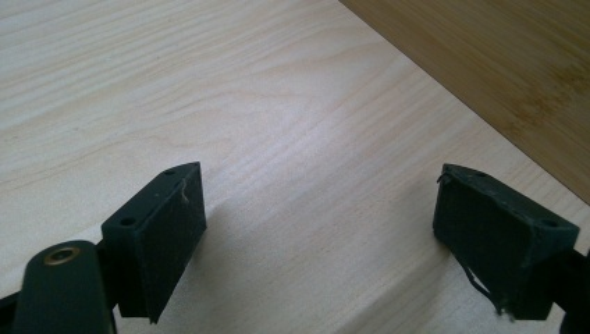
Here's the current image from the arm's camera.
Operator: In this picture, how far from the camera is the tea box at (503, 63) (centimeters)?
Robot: Roughly 10.4 cm.
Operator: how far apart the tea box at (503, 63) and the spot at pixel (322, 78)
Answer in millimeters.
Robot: Somewhere around 67 mm.
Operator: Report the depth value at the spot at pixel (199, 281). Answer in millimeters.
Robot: 94 mm, roughly.
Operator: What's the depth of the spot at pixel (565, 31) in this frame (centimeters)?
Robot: 8.6 cm or so.
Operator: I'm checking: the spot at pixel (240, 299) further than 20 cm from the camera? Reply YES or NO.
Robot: NO.
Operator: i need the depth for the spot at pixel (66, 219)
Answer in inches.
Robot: Approximately 4.1 in.
